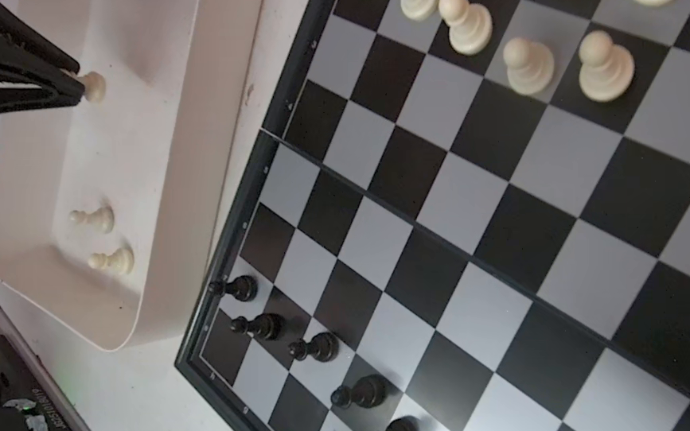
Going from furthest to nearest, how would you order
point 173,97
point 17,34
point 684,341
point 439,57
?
point 173,97 → point 17,34 → point 439,57 → point 684,341

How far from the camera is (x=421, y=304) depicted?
20.2 centimetres

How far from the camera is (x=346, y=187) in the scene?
233mm

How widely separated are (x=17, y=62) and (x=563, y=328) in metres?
0.27

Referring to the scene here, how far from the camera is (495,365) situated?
18.0cm

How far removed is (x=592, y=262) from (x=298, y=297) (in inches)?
5.00

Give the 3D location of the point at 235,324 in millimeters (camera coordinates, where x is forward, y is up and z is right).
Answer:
(232, -45, -46)

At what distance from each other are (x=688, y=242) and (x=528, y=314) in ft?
0.17

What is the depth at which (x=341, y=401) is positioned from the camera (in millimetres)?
192

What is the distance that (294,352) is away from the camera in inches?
8.25

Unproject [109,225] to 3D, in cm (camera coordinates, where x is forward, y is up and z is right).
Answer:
(36.8, -1.0, -15.0)

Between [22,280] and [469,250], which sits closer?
[469,250]

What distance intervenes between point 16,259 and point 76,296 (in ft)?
0.24

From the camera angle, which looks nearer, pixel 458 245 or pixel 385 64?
pixel 458 245

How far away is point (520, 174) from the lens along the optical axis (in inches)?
7.31

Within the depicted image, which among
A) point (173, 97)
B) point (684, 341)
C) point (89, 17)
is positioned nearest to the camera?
point (684, 341)

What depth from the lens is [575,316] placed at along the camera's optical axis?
0.544ft

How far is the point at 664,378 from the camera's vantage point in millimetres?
147

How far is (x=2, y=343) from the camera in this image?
0.44 m

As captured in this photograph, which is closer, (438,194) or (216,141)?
(438,194)

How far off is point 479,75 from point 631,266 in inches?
3.35

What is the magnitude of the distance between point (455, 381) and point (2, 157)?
0.35m

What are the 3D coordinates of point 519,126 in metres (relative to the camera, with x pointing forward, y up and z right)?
(0.189, 0.028, 0.062)
